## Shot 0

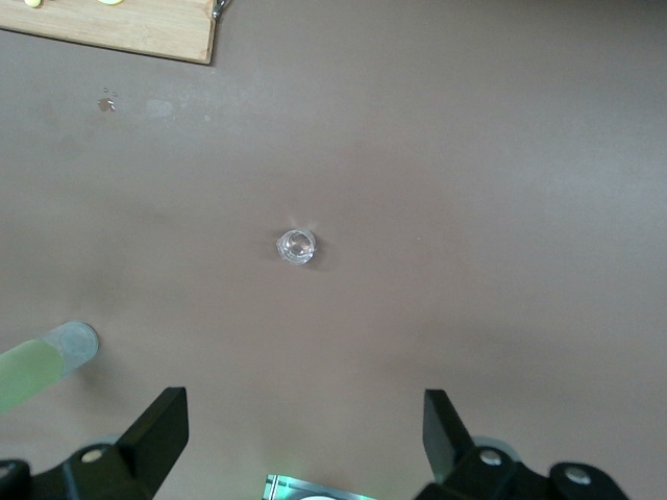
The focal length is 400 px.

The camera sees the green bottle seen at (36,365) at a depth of 0.541 meters.
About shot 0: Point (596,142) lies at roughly 0.576 meters from the camera.
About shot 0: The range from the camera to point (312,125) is 0.591 meters.
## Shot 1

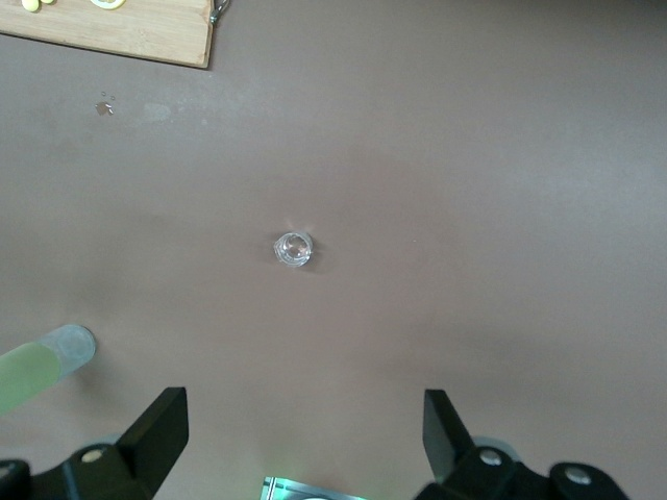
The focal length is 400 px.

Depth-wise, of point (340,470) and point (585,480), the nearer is point (585,480).
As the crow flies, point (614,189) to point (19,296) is 0.949 meters.
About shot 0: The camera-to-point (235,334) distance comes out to 0.650 meters.
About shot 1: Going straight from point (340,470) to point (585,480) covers 0.672 meters.
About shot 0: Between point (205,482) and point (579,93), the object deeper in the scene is point (205,482).
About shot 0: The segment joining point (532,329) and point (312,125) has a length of 0.460 meters.
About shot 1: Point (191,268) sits 0.637 meters from the camera.
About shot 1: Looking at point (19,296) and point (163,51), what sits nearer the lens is point (163,51).
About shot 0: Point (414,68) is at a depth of 0.570 meters.
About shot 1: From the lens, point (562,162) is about 0.589 meters away.
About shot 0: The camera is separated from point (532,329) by 0.625 meters.
